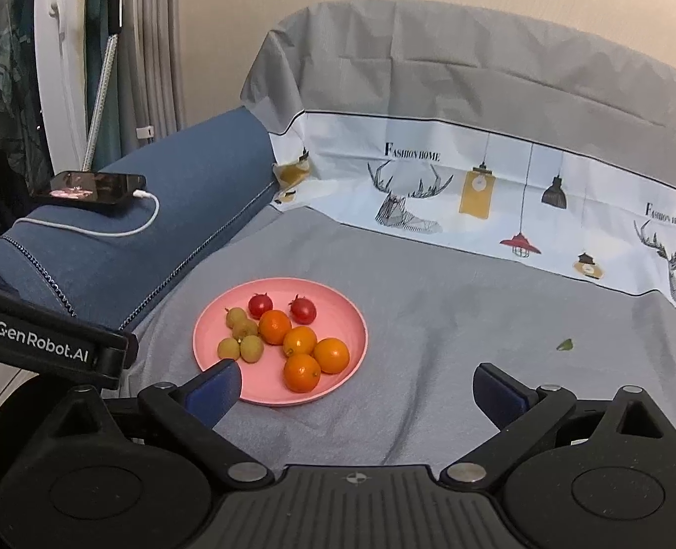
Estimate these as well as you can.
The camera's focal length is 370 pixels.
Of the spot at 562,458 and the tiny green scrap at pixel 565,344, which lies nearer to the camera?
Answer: The spot at 562,458.
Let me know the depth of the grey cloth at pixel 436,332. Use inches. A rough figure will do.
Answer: 18 inches.
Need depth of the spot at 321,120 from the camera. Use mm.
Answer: 738 millimetres.
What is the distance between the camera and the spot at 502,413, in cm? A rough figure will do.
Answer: 10 centimetres.
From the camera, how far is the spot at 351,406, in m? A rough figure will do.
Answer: 0.37 metres.
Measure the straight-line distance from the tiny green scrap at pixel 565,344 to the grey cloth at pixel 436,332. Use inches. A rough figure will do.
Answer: 7 inches.
